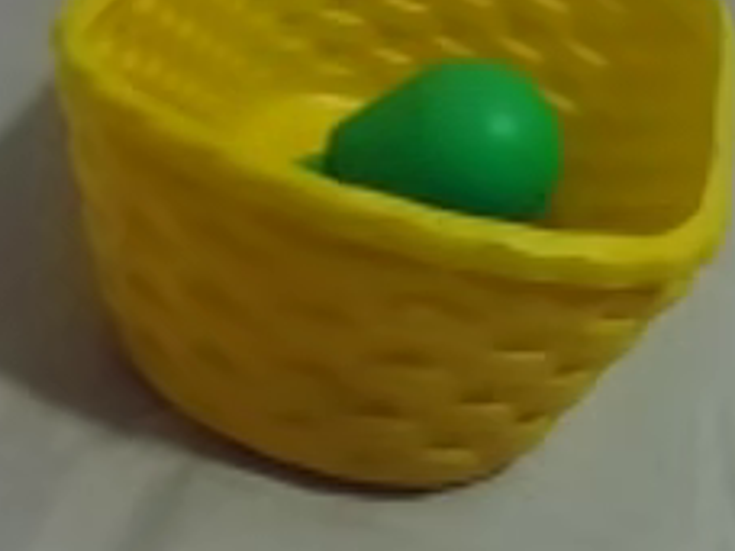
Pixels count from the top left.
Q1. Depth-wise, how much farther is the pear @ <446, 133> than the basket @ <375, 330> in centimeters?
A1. Approximately 10.5 cm.

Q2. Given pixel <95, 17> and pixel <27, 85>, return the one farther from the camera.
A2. Pixel <27, 85>.

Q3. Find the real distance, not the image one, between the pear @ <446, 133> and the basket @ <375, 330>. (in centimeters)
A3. Approximately 12.4 cm.

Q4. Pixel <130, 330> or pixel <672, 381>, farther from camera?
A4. Pixel <672, 381>.

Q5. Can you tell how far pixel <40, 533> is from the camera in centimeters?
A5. Approximately 34.3 cm.

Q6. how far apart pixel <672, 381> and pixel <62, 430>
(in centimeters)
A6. Approximately 21.6 cm.

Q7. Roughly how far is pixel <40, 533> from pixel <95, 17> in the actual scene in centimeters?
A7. Approximately 14.6 cm.

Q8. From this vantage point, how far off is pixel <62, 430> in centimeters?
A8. Approximately 37.4 cm.

